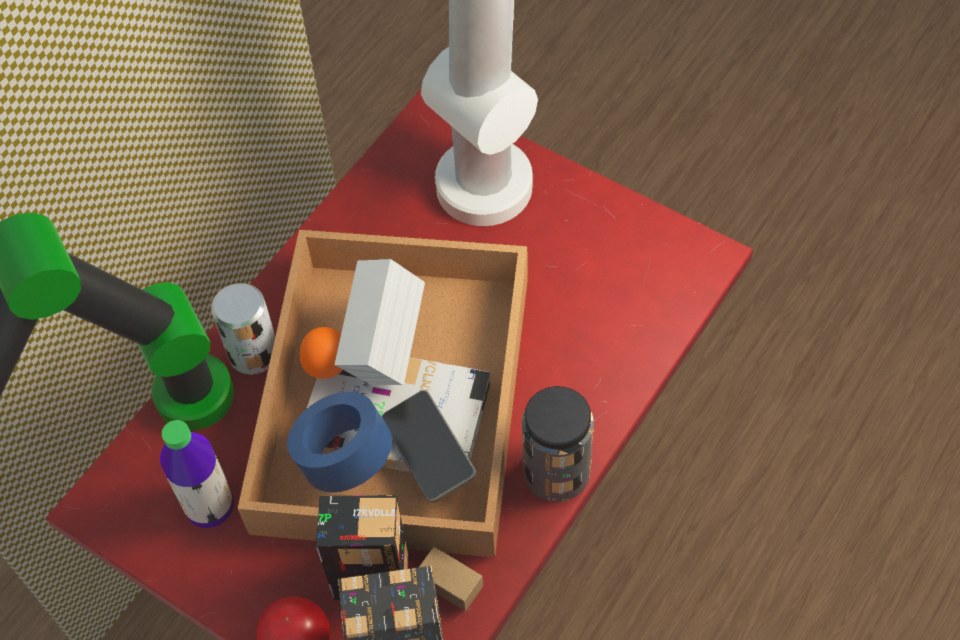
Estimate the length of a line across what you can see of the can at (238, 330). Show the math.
Actual span ≈ 6.4 cm
Edge pixels: (221, 337), (270, 320)
Span in the image = √((270 - 221)² + (337 - 320)²) = 52 px
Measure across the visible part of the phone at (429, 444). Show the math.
Actual span ≈ 6.8 cm
Edge pixels: (404, 460), (452, 431)
Span in the image = √((452 - 404)² + (460 - 431)²) = 56 px
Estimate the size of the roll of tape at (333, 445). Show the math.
Actual span ≈ 11.1 cm
Edge pixels: (300, 468), (380, 415)
Span in the image = √((380 - 300)² + (468 - 415)²) = 96 px
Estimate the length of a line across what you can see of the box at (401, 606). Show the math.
Actual span ≈ 10.0 cm
Edge pixels: (341, 614), (437, 602)
Span in the image = √((437 - 341)² + (614 - 602)²) = 97 px
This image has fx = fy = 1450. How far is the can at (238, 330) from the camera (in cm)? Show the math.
Distance = focal length · actual span / span in the image = 1450 · 6.4 / 52 = 178.5 cm
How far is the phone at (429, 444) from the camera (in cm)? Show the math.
Distance = focal length · actual span / span in the image = 1450 · 6.8 / 56 = 176.1 cm
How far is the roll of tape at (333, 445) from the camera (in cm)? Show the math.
Distance = focal length · actual span / span in the image = 1450 · 11.1 / 96 = 167.7 cm
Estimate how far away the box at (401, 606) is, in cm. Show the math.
Distance = focal length · actual span / span in the image = 1450 · 10.0 / 97 = 149.5 cm
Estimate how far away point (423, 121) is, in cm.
208.6
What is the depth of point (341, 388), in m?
1.821
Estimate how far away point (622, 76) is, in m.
3.228
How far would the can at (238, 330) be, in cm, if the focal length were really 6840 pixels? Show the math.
Distance = focal length · actual span / span in the image = 6840 · 6.4 / 52 = 841.8 cm
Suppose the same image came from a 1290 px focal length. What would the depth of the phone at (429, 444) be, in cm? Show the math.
Distance = focal length · actual span / span in the image = 1290 · 6.8 / 56 = 156.6 cm
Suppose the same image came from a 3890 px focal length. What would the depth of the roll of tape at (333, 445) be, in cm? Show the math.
Distance = focal length · actual span / span in the image = 3890 · 11.1 / 96 = 449.8 cm
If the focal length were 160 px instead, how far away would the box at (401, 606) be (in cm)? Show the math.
Distance = focal length · actual span / span in the image = 160 · 10.0 / 97 = 16.5 cm
